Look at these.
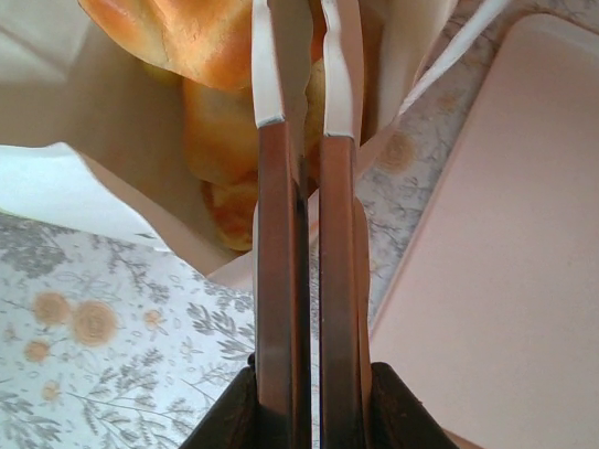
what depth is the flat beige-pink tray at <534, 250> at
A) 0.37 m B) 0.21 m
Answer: A
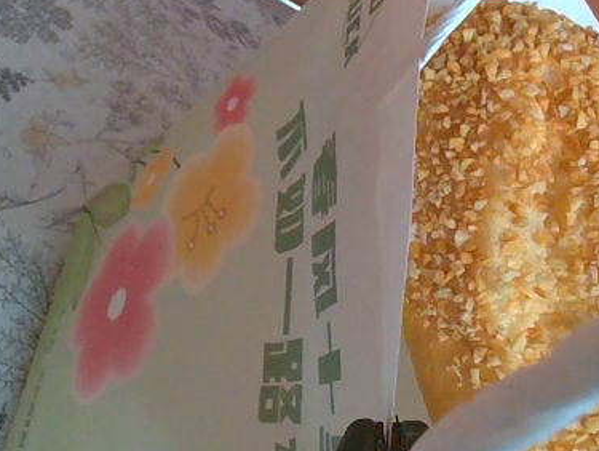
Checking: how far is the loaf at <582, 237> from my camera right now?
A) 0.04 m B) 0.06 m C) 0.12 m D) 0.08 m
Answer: C
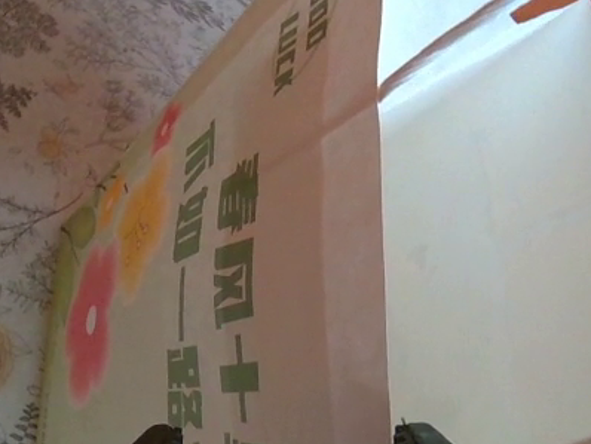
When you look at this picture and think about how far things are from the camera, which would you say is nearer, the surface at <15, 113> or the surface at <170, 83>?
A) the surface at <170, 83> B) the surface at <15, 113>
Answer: B
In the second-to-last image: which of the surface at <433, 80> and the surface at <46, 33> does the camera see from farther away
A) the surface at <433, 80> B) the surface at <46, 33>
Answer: B
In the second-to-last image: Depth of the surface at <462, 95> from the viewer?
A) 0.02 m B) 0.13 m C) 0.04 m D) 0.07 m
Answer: B
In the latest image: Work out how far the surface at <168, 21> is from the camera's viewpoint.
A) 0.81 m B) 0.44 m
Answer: B
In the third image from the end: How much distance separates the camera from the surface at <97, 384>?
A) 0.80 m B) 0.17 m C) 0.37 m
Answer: C
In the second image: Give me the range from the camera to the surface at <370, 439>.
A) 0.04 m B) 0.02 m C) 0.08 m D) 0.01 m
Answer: C
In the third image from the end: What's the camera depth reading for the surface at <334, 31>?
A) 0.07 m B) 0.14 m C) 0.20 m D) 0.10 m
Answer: D
